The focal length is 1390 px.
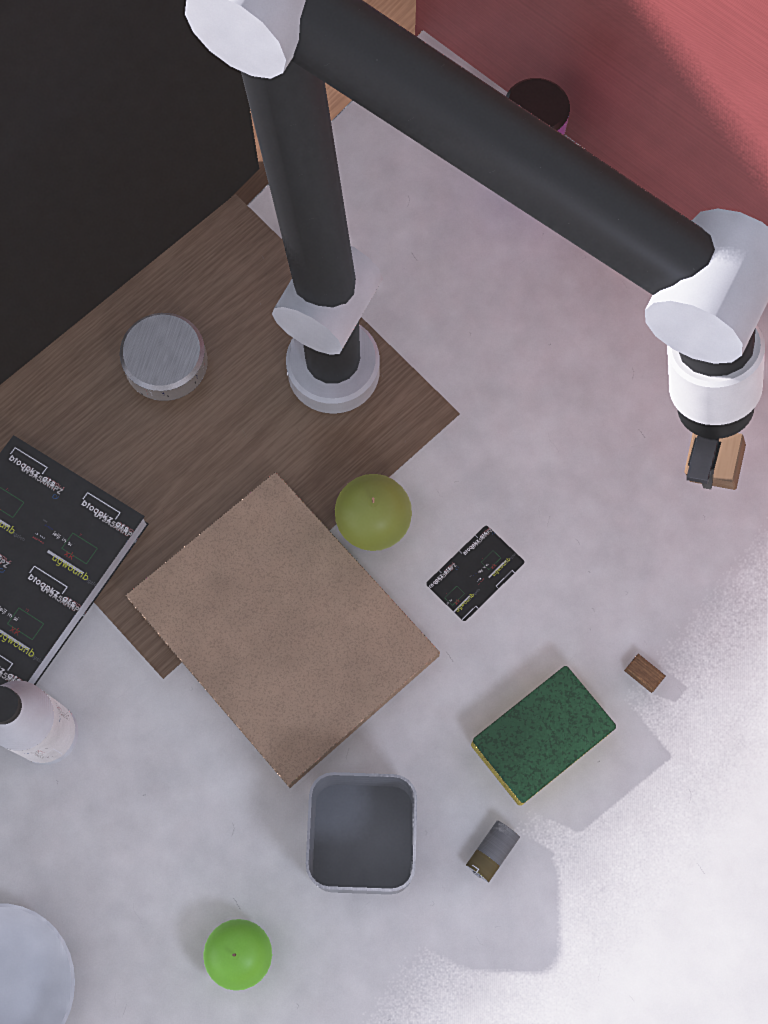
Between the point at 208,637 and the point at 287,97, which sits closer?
the point at 287,97

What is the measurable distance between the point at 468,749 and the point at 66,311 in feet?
3.513

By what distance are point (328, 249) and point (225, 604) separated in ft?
1.234

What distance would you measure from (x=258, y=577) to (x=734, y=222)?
0.596 metres

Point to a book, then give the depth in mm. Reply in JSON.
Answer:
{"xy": [52, 555], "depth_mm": 1338}

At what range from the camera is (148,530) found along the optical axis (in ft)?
4.507

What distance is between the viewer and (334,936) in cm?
126.5

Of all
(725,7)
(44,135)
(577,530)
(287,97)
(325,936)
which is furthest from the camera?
(44,135)

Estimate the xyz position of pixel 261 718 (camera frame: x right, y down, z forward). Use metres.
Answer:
(-0.114, 0.192, 1.297)

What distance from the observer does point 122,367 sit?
1.391 meters

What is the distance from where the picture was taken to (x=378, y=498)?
4.305 feet

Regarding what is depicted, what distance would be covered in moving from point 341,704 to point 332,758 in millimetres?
54

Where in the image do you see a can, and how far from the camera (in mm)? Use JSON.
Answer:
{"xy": [163, 356], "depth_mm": 1390}

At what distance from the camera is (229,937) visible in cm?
121.4

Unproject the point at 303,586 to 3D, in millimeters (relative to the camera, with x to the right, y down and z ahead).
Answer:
(-77, 71, 1334)

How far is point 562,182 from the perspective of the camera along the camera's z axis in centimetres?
89.7

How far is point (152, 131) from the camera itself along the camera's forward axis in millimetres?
1925

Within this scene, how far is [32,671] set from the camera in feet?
4.283

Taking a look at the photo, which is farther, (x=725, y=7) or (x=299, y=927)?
(x=299, y=927)
